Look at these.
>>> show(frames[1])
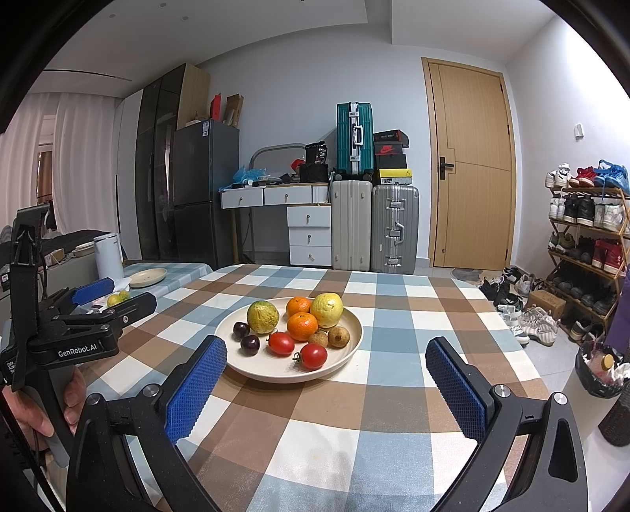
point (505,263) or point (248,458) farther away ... point (505,263)
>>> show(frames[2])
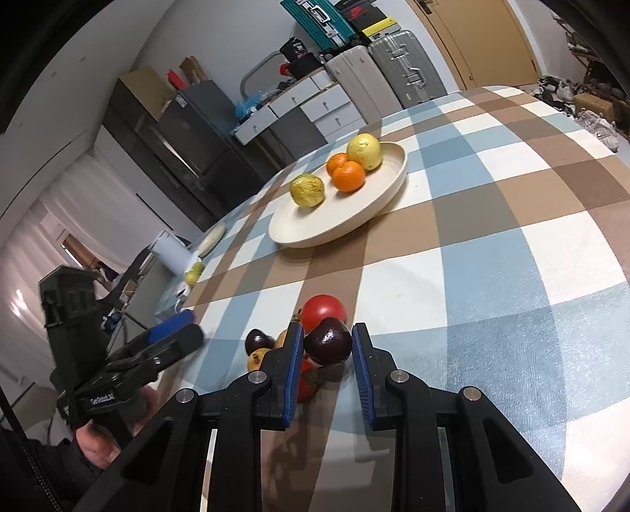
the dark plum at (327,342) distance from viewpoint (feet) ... 0.4
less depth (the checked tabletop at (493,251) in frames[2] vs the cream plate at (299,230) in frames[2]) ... checked tabletop
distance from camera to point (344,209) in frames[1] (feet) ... 5.7
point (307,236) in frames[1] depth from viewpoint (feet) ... 6.1
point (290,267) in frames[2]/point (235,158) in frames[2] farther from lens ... point (235,158) in frames[2]
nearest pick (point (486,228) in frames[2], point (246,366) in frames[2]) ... point (486,228) in frames[2]
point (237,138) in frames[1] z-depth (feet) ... 6.9
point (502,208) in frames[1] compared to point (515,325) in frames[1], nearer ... point (515,325) in frames[1]
